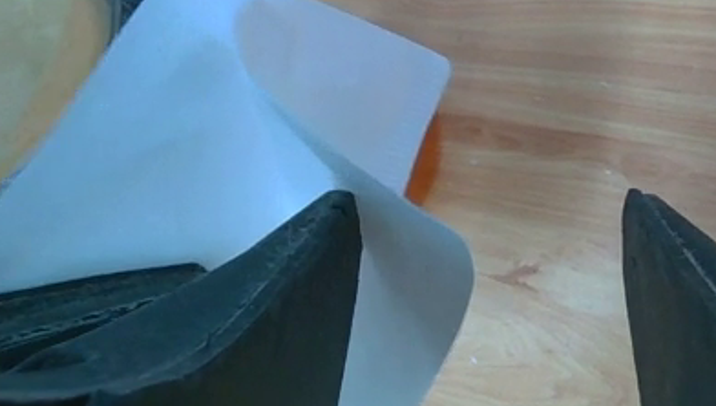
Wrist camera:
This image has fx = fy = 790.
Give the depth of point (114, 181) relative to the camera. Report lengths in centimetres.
Around 15.2 cm.
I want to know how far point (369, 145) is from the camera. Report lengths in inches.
Maybe 6.1 in.
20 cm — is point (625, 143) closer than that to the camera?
nope
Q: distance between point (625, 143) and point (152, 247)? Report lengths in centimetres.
Around 23.7 cm, point to point.
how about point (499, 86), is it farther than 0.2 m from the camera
yep
